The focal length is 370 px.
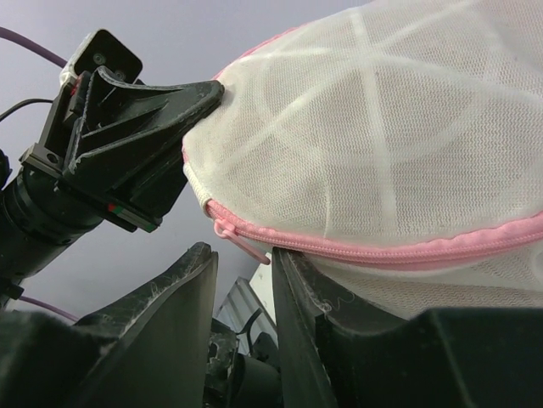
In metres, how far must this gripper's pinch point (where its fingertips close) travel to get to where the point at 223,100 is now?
0.068

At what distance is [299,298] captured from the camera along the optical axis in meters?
0.089

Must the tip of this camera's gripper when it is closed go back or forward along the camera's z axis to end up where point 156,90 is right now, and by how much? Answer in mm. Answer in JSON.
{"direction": "forward", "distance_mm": 44}

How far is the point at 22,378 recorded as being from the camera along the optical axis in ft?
0.099

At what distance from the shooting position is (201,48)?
62.4cm

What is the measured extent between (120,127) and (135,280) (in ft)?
1.753

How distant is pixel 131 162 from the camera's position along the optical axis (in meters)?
0.177

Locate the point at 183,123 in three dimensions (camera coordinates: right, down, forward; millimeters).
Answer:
(-41, -37, 169)

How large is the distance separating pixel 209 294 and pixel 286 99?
8.2 centimetres

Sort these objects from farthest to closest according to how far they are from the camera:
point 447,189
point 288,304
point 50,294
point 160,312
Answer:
point 50,294, point 447,189, point 288,304, point 160,312

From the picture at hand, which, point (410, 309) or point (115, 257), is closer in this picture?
point (410, 309)

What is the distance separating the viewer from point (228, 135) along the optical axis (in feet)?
0.506

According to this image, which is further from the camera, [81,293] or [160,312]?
[81,293]

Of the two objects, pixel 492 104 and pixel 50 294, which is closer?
pixel 492 104

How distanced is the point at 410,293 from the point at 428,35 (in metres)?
0.099

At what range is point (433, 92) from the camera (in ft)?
0.443

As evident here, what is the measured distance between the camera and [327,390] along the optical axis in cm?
6.1

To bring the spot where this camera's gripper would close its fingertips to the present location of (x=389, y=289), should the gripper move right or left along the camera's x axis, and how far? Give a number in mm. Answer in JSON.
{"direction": "right", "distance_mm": 55}

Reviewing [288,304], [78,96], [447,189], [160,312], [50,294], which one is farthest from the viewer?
[50,294]

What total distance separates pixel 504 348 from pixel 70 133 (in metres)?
0.232

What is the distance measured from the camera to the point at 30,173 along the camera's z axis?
8.29 inches

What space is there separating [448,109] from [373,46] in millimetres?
39

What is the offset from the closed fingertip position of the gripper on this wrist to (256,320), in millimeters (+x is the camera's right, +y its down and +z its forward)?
(-12, 164, 426)

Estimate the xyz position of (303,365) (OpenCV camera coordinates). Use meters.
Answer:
(0.007, 0.034, 0.079)

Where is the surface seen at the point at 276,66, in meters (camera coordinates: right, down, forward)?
(0.002, -0.059, 0.159)

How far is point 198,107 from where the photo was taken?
0.166m
